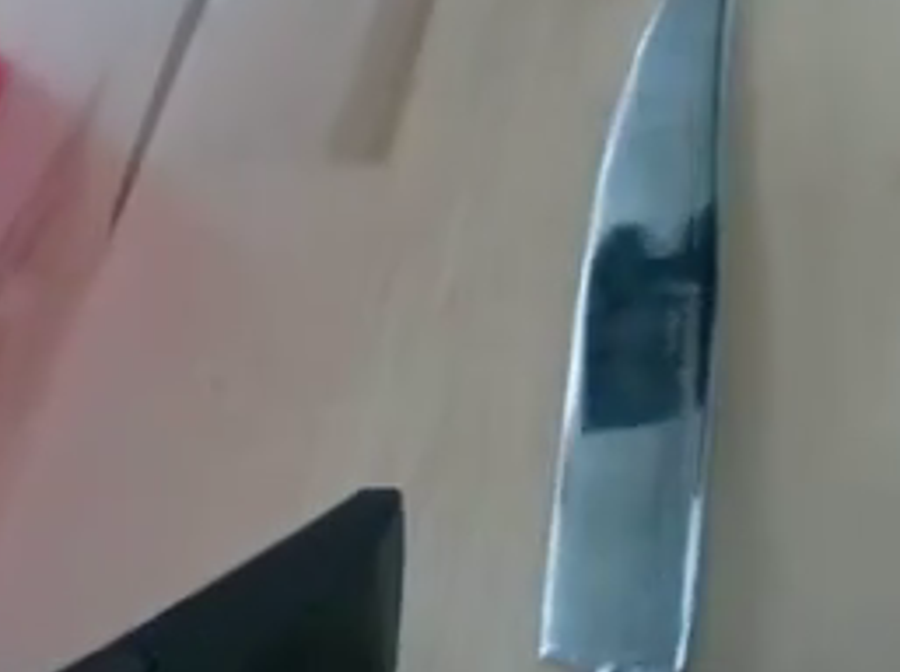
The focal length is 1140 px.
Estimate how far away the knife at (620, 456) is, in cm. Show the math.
Physical span ≈ 1.8 cm
Endpoints: (563, 453), (706, 462)
Apparent span = √((706 - 563)² + (462 - 453)²) = 143 px
Distance = focal length × physical span / apparent span = 1140 × 1.8 / 143 = 14.3 cm
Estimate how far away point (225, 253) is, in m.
0.17
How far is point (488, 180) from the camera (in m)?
0.17
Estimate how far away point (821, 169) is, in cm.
16.1
